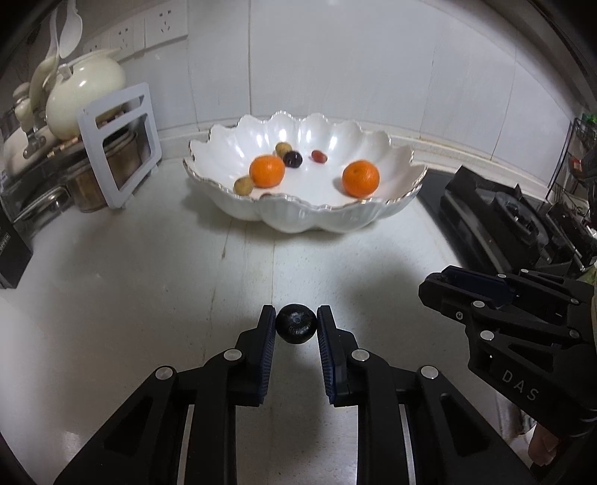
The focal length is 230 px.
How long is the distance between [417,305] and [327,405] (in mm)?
115

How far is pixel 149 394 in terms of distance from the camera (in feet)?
0.16

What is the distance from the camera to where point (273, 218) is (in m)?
0.18

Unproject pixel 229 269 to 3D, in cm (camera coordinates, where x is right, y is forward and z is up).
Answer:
(-6.0, 20.1, -1.5)

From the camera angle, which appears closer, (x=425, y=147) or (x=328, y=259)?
(x=328, y=259)

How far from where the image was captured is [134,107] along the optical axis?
25.1cm

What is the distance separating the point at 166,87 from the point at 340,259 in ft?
1.39

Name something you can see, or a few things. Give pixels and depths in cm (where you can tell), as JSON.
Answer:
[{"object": "counter", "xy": [149, 283], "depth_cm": 18.5}, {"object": "cream teapot", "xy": [86, 93]}, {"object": "scalloped white bowl", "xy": [335, 220], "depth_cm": 18.1}, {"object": "dark berry", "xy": [296, 328], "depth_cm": 11.3}, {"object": "white rack", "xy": [96, 152]}]

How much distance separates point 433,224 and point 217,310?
0.27m

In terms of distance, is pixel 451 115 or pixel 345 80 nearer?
pixel 345 80

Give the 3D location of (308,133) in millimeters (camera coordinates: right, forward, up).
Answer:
(22, 349, 201)

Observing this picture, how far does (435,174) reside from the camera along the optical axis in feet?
1.18

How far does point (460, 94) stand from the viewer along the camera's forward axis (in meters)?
0.30

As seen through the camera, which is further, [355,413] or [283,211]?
[283,211]

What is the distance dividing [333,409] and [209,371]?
0.10 meters

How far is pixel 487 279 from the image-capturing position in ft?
0.36

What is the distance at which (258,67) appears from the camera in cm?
29.1

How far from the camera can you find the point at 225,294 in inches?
7.17
